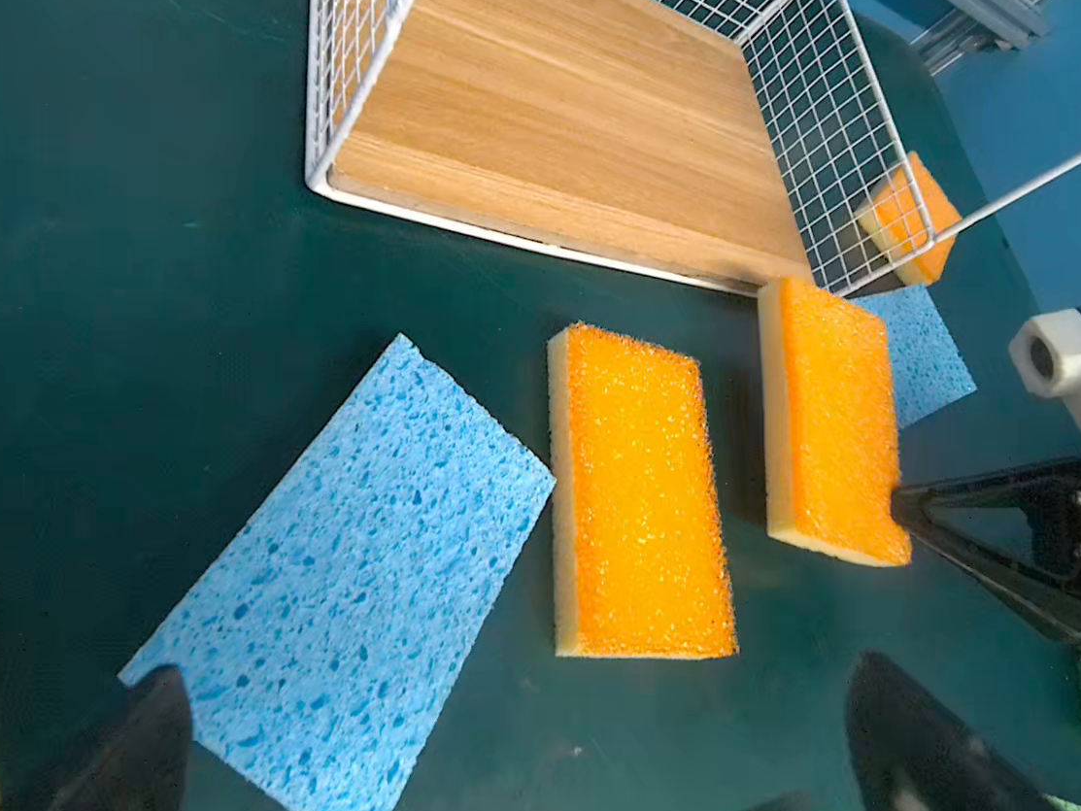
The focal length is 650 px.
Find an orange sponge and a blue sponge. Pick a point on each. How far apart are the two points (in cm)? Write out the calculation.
Orange sponge: pixel (832, 442), depth ≈ 28.6 cm
Blue sponge: pixel (320, 636), depth ≈ 17.8 cm
Gap across the image ≈ 19.4 cm
Depth gap = 28.6 - 17.8 = 10.8 cm
Straight-line distance = √(gap across the image² + depth gap²) = √(19.4² + 10.8²) = 22.2 cm
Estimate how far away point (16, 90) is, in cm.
20.4
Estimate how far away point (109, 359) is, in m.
0.189
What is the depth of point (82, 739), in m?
0.148
